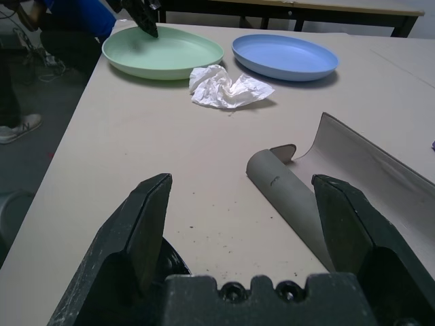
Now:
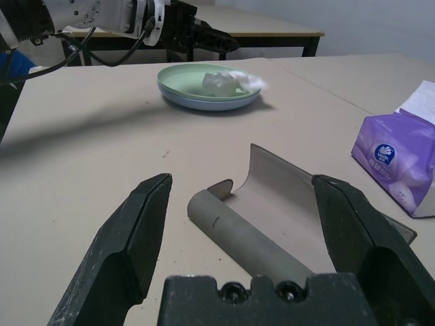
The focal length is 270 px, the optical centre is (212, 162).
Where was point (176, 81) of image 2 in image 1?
[250, 50]
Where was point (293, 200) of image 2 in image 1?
[357, 176]
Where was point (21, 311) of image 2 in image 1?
[98, 220]
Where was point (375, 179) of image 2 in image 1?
out of view
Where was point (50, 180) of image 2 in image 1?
[127, 122]
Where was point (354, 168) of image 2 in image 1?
[434, 160]
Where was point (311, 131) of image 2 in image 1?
[389, 115]
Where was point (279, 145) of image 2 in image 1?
[349, 123]
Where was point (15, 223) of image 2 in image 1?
[97, 152]
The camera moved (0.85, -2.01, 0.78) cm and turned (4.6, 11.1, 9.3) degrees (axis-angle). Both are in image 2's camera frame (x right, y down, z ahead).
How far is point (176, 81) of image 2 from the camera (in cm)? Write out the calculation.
In image 1: (250, 50)
Lens distortion: small
Without the rotation = (250, 50) rotated by (-4.6, -11.1, -9.3) degrees = (181, 75)
Parallax in y = 75 - 81 = -6 px, too small to triangulate
Estimated depth ≈ 52.8 cm
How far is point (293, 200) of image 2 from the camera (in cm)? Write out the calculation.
In image 1: (357, 176)
Lens distortion: small
Without the rotation = (357, 176) rotated by (-4.6, -11.1, -9.3) degrees = (298, 178)
Parallax in y = 178 - 200 = -22 px
Pixels from centre = 178 - 162 = 16 px
Depth = (focal length × move down - pixels from centre × move ahead) / parallax = (270 × (-2.01) - 16 × 0.78) / (-22) = (-542.7 - 12.48) / (-22) = -555.18 / (-22) = 25.2 cm
